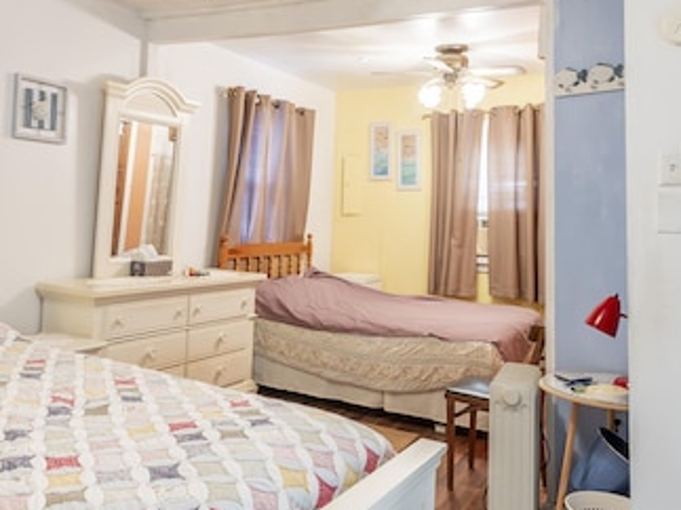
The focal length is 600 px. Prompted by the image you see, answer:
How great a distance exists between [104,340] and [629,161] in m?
2.35

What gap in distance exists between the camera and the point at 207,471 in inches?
47.8

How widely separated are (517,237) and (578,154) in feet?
8.14

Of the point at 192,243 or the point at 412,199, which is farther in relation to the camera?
the point at 412,199

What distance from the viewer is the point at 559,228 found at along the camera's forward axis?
2.59 meters

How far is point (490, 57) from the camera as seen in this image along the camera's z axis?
434cm

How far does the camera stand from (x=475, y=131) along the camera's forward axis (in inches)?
204

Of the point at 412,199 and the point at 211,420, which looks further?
the point at 412,199

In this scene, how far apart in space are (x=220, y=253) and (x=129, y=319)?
4.64 feet

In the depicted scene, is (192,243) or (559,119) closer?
(559,119)

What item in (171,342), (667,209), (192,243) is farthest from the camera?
(192,243)

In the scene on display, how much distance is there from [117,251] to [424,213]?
3033mm

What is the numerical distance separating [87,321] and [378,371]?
1.73 m

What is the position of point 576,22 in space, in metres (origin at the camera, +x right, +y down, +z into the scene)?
(1.00, -1.00, 2.54)

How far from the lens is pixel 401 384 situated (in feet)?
11.9

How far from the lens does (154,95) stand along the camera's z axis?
3.46 m

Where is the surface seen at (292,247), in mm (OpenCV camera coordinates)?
(-427, -76, 5061)

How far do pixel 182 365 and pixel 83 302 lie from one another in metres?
0.70

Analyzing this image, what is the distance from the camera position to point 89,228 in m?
3.23

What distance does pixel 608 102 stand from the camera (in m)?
2.48

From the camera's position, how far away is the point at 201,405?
1.63 metres

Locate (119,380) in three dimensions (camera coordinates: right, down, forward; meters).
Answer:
(-0.70, 0.39, 1.86)

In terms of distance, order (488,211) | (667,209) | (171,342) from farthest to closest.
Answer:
(488,211) > (171,342) > (667,209)
